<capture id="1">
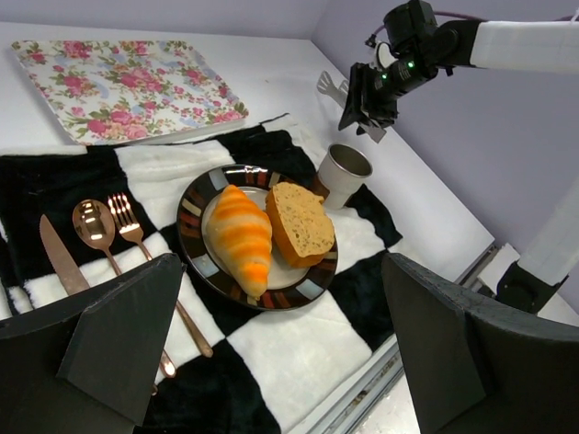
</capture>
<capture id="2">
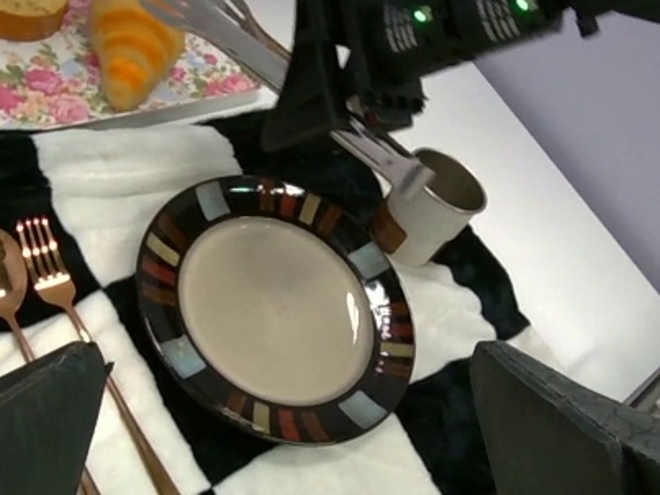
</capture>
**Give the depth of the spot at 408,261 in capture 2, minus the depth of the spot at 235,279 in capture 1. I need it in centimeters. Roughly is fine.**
16 centimeters

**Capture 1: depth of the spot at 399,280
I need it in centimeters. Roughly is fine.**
12 centimeters

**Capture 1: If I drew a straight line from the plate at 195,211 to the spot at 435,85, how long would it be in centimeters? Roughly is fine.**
65 centimeters

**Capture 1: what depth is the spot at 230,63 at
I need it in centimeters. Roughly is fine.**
74 centimeters

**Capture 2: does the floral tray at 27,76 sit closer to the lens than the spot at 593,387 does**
yes

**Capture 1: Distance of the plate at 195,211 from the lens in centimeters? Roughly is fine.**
45 centimeters

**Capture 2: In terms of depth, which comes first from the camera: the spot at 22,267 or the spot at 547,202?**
the spot at 22,267

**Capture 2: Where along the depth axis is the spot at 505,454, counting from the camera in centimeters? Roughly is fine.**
12 centimeters

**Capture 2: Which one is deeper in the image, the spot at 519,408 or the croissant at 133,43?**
the croissant at 133,43

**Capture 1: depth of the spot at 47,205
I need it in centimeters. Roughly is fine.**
38 centimeters

